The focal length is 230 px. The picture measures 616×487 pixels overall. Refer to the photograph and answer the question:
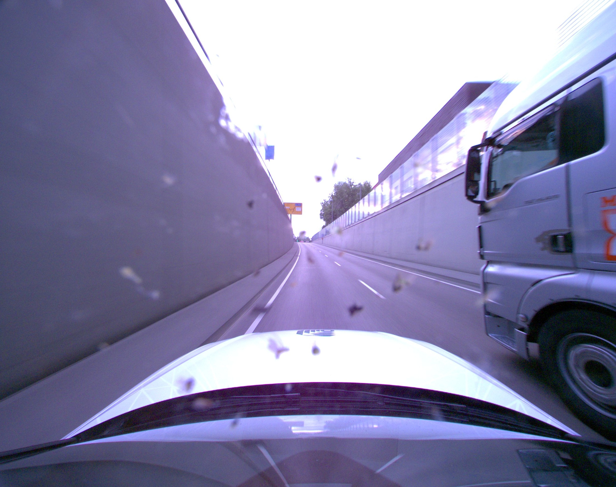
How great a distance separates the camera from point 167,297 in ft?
13.8

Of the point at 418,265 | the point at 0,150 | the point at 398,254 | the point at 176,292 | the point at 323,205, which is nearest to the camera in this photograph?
the point at 0,150

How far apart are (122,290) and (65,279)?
0.83 metres

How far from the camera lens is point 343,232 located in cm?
4397

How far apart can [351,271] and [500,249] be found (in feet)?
33.1

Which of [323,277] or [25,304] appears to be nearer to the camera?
[25,304]

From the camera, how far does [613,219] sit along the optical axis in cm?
170

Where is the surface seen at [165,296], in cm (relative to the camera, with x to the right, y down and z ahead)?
(-267, 98, 417)

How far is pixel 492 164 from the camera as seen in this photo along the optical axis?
112 inches

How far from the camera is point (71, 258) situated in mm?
2553

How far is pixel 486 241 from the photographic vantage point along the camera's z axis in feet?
9.75

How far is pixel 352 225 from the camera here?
3630 cm

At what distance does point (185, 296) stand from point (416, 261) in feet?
45.3

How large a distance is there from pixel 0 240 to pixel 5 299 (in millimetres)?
506

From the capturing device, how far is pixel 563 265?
2056 millimetres

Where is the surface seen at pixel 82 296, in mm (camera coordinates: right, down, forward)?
(-2667, 623, 2672)

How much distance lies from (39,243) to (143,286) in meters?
1.55

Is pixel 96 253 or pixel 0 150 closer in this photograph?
pixel 0 150

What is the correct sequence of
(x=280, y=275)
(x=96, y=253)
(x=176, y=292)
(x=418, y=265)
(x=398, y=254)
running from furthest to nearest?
(x=398, y=254), (x=418, y=265), (x=280, y=275), (x=176, y=292), (x=96, y=253)

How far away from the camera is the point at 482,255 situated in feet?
10.0

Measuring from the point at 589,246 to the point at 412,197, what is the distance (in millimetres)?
15336

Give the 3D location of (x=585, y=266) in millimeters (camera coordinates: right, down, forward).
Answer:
(2225, 198, 1874)

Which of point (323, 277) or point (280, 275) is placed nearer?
point (323, 277)
